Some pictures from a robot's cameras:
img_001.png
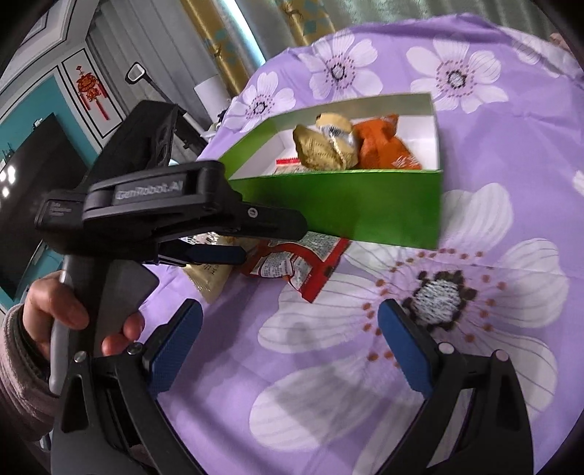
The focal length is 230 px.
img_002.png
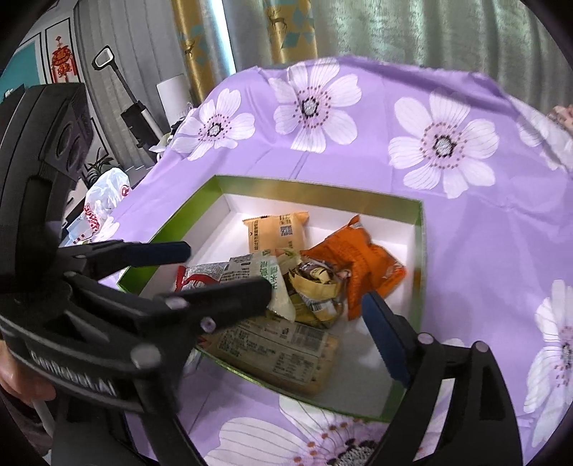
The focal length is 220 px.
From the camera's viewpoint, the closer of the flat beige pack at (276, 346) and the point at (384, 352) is the point at (384, 352).
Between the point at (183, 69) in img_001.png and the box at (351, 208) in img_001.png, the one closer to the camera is the box at (351, 208) in img_001.png.
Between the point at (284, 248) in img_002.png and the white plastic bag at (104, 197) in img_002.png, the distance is 30.9 inches.
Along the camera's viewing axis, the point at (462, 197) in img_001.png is 6.5 inches out.
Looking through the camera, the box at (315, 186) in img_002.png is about 9.4 inches away.
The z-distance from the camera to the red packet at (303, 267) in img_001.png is 6.8 inches.
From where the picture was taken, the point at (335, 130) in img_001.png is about 7.6 inches away.
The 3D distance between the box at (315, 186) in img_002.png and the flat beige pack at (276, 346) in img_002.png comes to 6.6 inches.
